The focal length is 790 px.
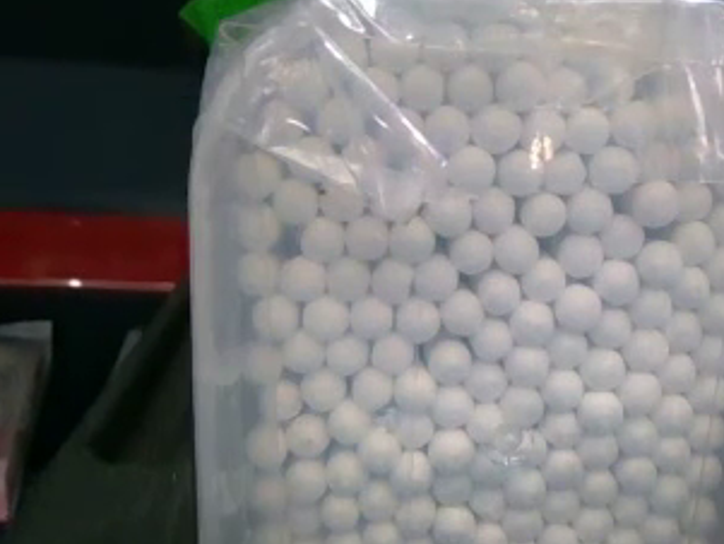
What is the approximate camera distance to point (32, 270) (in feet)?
1.343

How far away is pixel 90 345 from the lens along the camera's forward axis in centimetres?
85.1

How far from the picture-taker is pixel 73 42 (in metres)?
0.636

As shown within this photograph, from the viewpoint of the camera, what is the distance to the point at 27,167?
421 millimetres

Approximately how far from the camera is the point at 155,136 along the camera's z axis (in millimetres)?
454

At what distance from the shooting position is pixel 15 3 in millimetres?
624

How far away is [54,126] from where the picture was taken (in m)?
0.451
